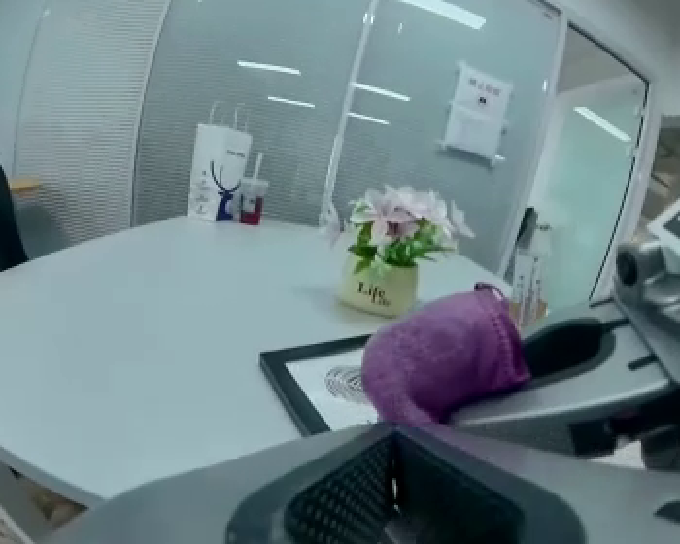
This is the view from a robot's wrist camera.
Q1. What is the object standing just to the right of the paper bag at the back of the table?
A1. A cup with a straw

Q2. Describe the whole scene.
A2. The view is of an office-like room with glass partitions behind a large white table. A gripper in the foreground holds something purple and soft above a black-framed picture. Farther back on the table are a pot of pale pink flowers, a white paper bag and a cup with a red drink.

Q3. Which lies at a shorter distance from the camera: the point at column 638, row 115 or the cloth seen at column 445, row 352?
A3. the cloth seen at column 445, row 352

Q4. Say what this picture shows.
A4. A robot gripper holds a purple fabric item over a white table with a flower pot, a black frame, a paper bag and a drink on it.

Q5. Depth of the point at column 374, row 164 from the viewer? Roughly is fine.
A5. 5 feet

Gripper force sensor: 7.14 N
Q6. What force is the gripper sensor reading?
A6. The gripper force sensor reads 7.14 N.

